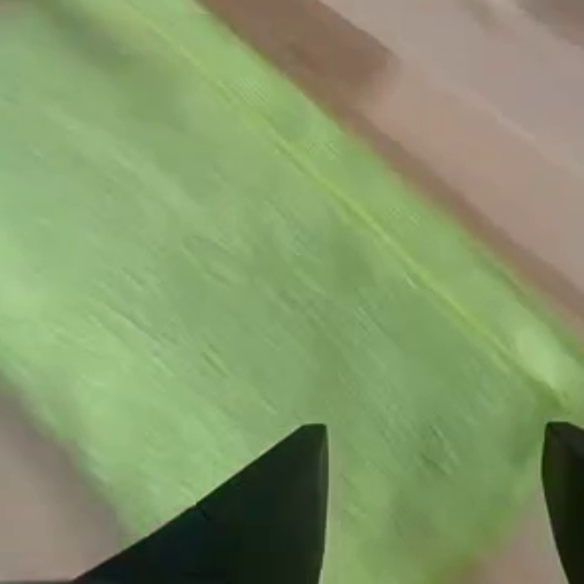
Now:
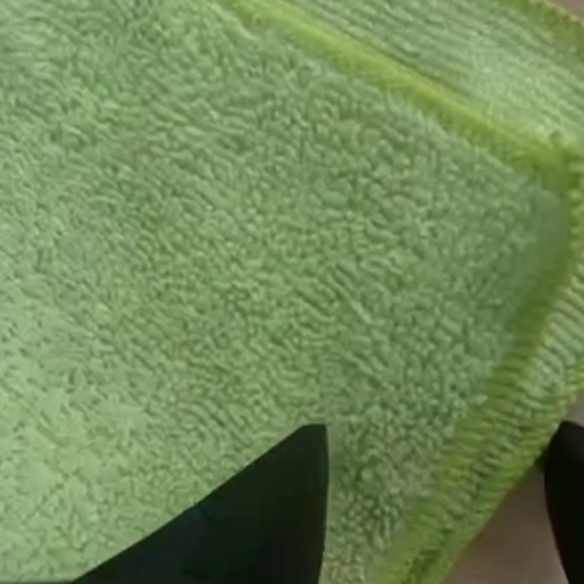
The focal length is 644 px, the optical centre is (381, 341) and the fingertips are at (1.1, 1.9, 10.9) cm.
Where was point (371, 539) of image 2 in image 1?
[413, 551]
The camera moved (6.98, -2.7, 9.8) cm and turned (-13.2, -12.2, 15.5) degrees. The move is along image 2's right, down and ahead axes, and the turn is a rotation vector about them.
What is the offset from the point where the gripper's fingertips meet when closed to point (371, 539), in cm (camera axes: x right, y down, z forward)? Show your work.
Match in image 1: (413, 551)
Lens distortion: small
Without the rotation = (413, 551) rotated by (13.2, 12.2, -15.5) degrees = (584, 368)
Shift in x = 584 - 371 = 213 px
Pixels from centre = 584 - 381 = 203 px
Depth = (focal length · move right - pixels from centre · move ahead) / shift = (644 · 6.98 - 203 · 9.8) / 213 = (4495.12 - 1989.4) / 213 = 2505.72 / 213 = 11.8 cm
Right of the camera = (x - centre x) · depth / focal length = (371 - 381) · 11.8 / 644 = -0.2 cm
Down from the camera = (y - centre y) · depth / focal length = (539 - 341) · 11.8 / 644 = 3.6 cm
From the fingertips = (right, down, depth) - fingertips = (-0.2, 3.6, 11.8) - (1.1, 1.9, 10.9) = (-1.3, 1.7, 0.9) cm
Is that point where the fingertips would close? no
